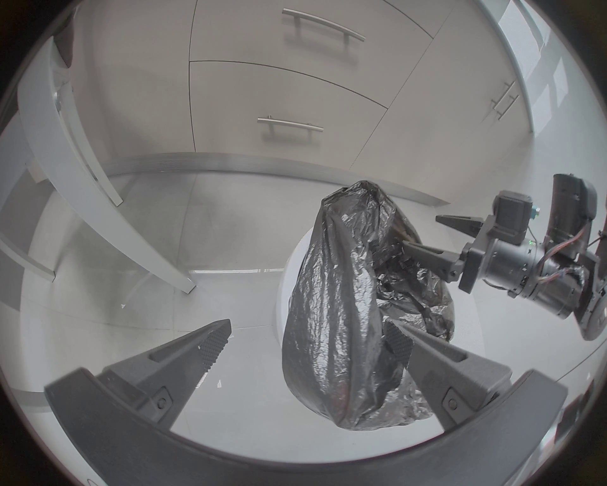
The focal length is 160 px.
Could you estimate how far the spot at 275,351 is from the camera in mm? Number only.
304
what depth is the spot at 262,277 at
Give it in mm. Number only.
374
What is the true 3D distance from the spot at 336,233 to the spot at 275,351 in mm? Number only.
300
